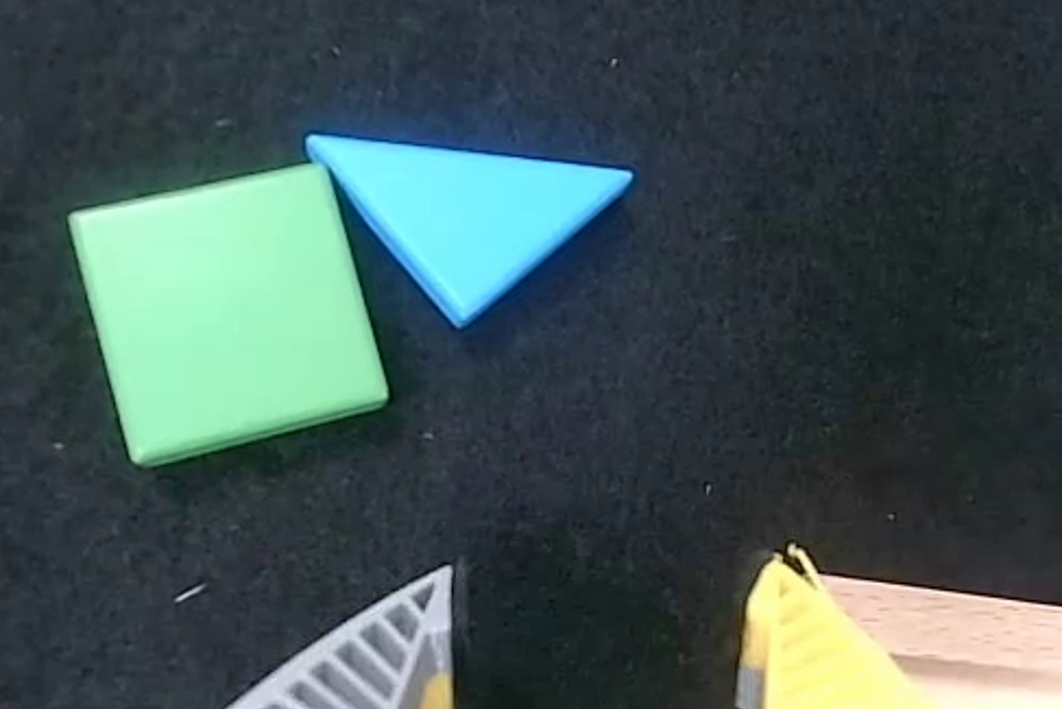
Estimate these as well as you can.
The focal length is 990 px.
Once the picture is given a quarter turn to the left, is the green square positioned higher or lower than the blue triangle?
Answer:
Lower.
Which side of the blue triangle, right or left in the camera view, faces away from the green square?
Answer:
Right.
If this photo were rotated 180 degrees, which would then sit nearer the top edge, the green square or the blue triangle?
Answer:
The green square.
